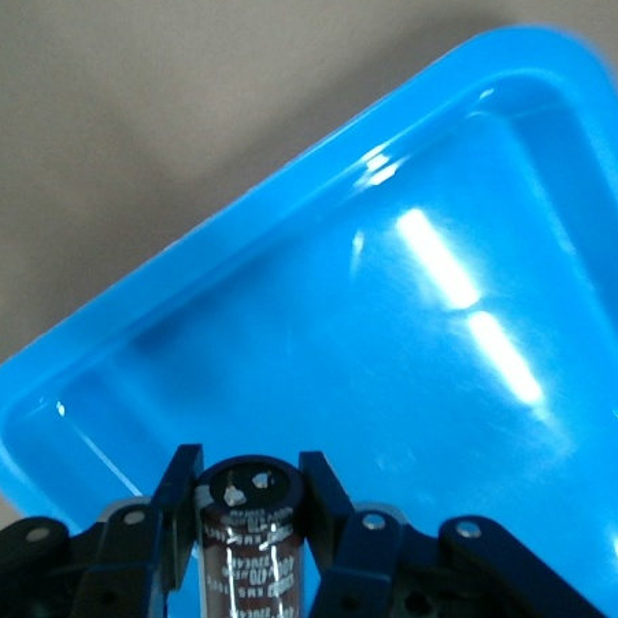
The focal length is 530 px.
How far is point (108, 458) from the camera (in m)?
0.233
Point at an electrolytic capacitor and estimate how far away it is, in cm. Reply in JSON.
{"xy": [248, 536], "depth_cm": 12.2}
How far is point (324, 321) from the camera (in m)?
0.213
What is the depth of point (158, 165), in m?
0.196
